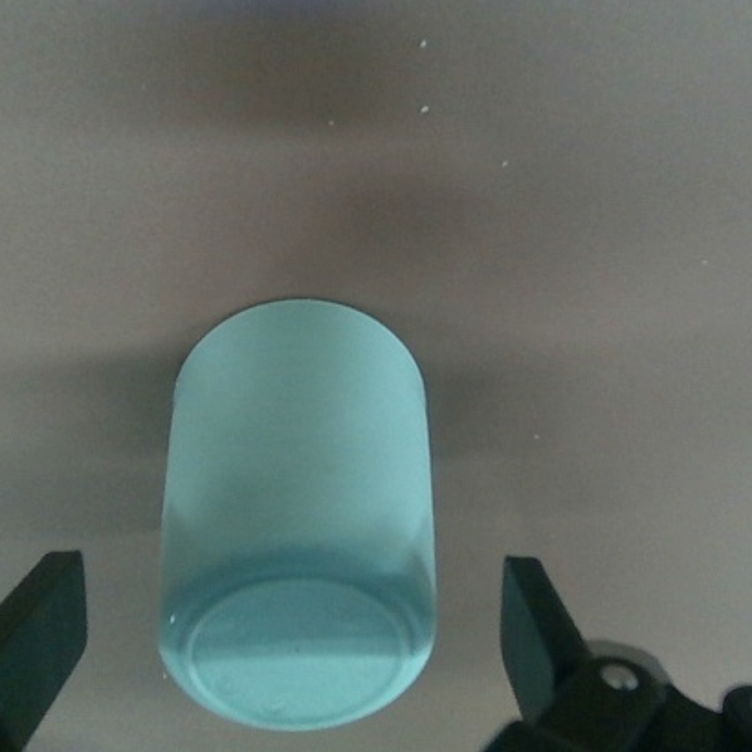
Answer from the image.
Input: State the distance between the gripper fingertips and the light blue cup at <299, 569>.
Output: Around 3.7 centimeters
